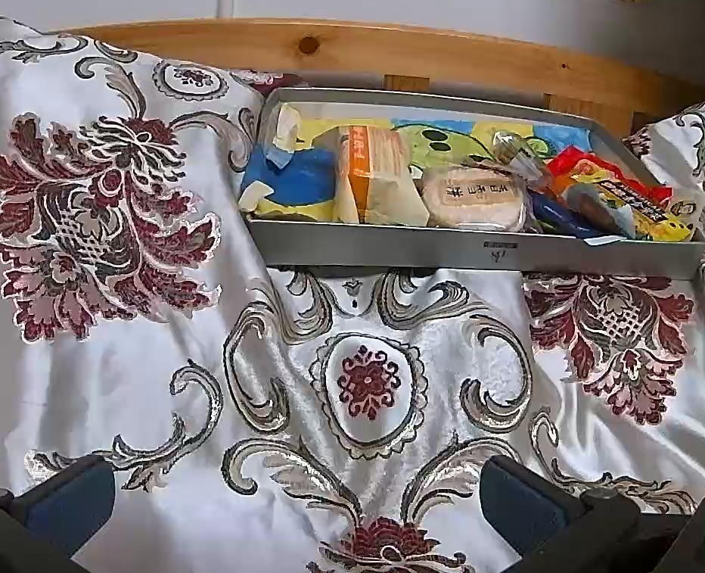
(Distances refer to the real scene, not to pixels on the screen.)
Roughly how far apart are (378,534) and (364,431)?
0.054 metres

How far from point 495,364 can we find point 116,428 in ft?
0.674

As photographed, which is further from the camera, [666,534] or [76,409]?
[76,409]

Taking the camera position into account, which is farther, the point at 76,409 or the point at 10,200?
the point at 10,200

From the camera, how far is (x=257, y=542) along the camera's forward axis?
0.225 m

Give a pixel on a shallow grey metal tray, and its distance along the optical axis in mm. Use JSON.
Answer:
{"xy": [480, 255], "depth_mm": 375}

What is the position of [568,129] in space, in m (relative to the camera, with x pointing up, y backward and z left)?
(0.173, -0.574, -0.239)

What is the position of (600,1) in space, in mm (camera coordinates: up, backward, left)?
(363, -603, -320)

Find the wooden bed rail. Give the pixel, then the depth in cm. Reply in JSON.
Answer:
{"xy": [367, 45], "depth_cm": 55.2}

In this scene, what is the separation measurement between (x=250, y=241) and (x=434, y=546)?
0.208 metres

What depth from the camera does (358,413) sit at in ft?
0.933

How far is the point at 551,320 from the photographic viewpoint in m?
0.353

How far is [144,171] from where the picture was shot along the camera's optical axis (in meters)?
0.339

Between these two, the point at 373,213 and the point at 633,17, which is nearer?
the point at 373,213

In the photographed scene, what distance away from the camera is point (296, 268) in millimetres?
391

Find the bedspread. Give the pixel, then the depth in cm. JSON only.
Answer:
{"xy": [110, 378], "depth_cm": 25.3}

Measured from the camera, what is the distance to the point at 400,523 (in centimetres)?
25.0

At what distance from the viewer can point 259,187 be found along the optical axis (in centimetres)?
35.4

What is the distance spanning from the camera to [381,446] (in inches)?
10.82

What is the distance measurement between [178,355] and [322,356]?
8.1 cm
